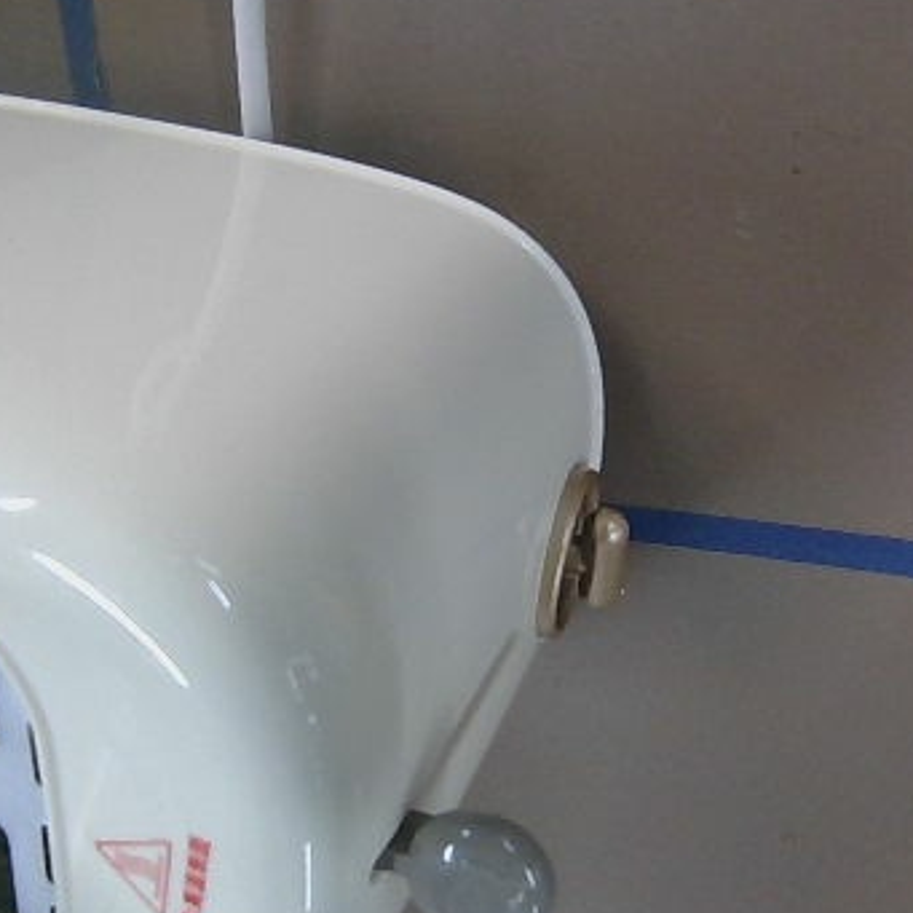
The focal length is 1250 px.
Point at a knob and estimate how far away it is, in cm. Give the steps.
Location: (477, 866)
Opposite edges: (392, 874), (552, 874)
Apparent size = 552 - 392 = 160 px
Physical size ~ 2.6 cm
Distance = focal length * physical size / apparent size = 1250 * 2.6 / 160 = 20.3 cm
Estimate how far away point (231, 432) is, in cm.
18.5
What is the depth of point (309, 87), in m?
0.293
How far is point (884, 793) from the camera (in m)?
0.336
